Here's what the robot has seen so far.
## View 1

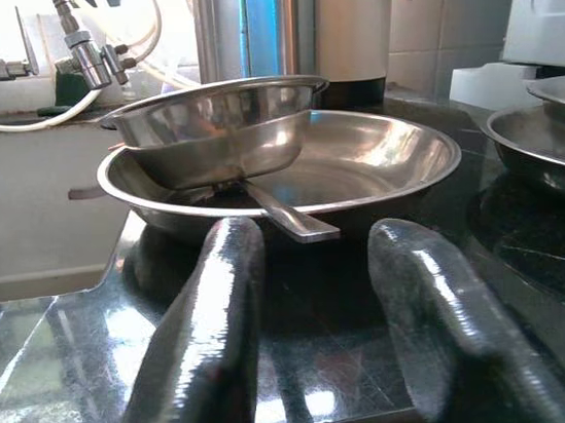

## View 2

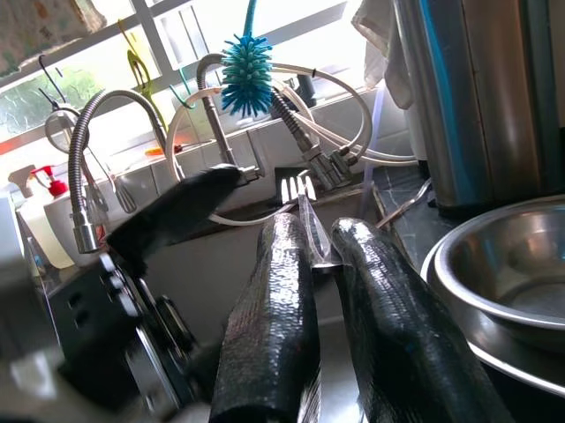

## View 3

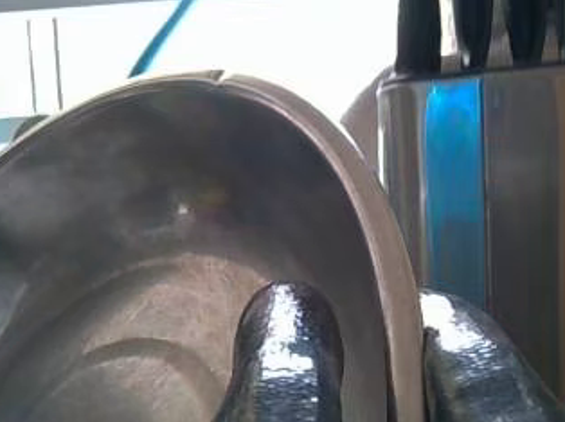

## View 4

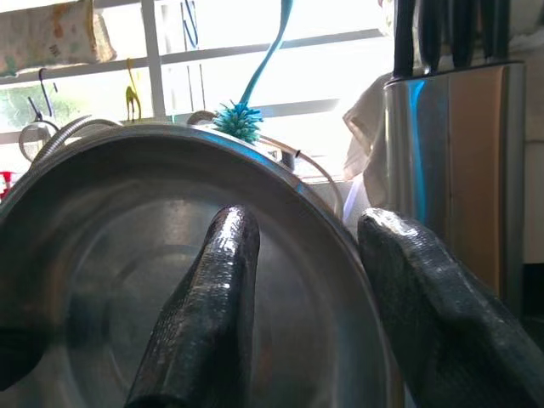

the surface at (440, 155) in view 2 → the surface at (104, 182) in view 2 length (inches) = 24
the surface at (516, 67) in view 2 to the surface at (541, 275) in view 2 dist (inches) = 7
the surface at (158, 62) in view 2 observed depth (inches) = 24
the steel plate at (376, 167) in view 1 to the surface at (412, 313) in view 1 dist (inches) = 8
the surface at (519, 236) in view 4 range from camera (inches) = 12
